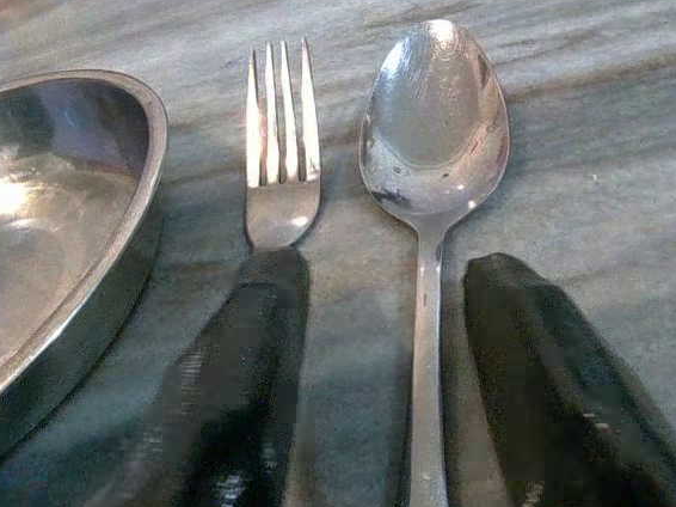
From where the picture was taken, the surface at x=239, y=89 is about 17 cm away.
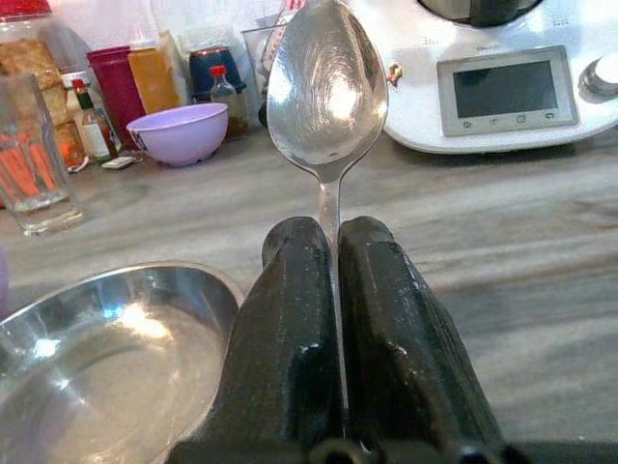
From where the picture was taken, the surface at x=449, y=133 is about 38 cm away.
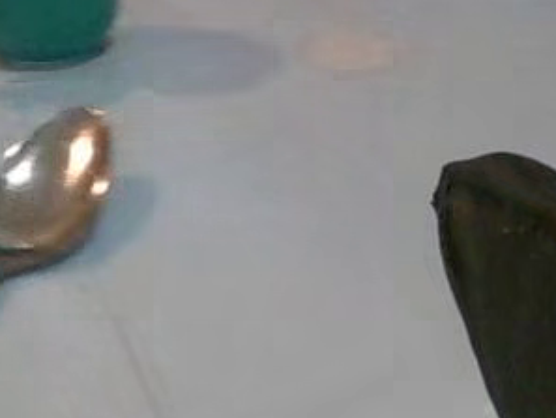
From where the picture was taken, the surface at x=210, y=105 is about 32 cm away.
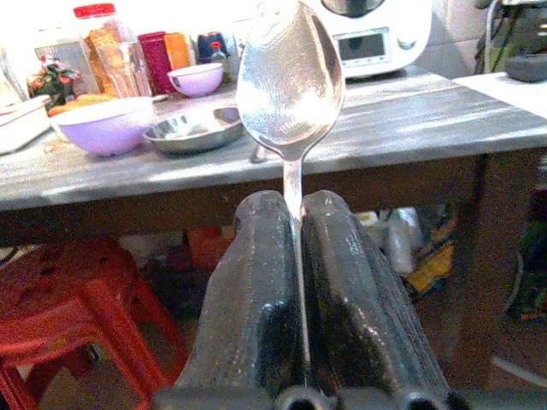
From where the picture was taken, the surface at x=114, y=190 is about 41 cm away.
